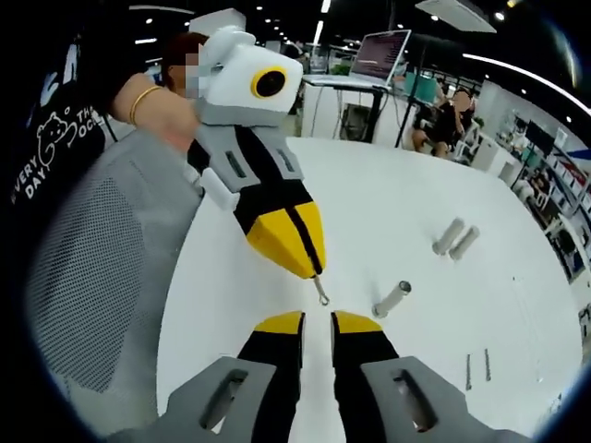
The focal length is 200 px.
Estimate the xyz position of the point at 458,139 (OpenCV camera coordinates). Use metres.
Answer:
(1.767, -1.004, 1.633)

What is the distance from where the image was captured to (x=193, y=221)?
26.4 cm

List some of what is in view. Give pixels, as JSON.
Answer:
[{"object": "thin cotter pin", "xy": [322, 295]}]

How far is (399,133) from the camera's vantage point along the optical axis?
156.9cm

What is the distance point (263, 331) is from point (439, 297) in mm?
233

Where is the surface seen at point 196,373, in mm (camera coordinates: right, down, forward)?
(-111, 147, 127)

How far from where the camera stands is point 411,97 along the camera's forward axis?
1.27 metres

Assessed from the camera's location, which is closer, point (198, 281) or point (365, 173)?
point (198, 281)

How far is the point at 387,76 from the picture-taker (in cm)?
44.5

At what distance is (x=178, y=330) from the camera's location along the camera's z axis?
0.504ft

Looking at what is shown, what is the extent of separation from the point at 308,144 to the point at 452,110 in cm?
226.4

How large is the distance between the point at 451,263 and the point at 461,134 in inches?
93.15

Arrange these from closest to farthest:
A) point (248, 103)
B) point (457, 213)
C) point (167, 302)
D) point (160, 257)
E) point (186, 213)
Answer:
1. point (248, 103)
2. point (167, 302)
3. point (160, 257)
4. point (186, 213)
5. point (457, 213)

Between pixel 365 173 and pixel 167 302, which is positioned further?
pixel 365 173

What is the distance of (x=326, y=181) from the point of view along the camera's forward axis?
1.171ft

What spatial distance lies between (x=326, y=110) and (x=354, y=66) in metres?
1.19

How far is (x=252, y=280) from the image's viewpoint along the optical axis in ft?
0.69

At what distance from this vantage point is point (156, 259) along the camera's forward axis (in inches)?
8.39
